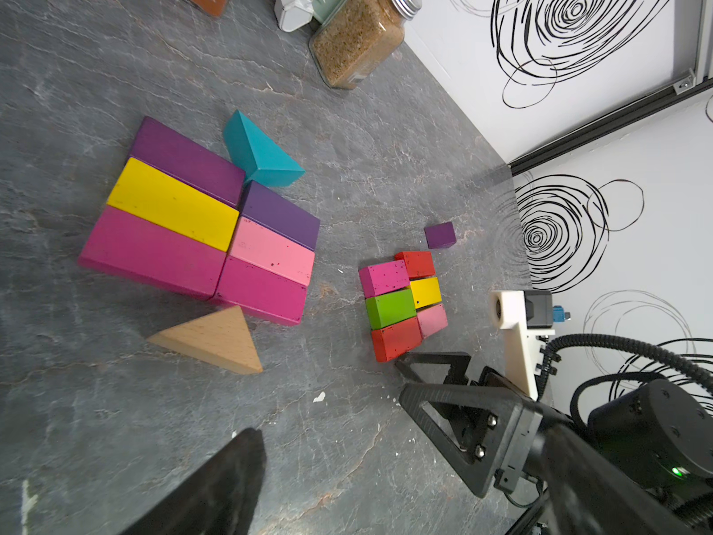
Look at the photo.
(1) In this image, is the tan triangle less than 300 millimeters from the tips of the fingers? Yes or no?
Solution: yes
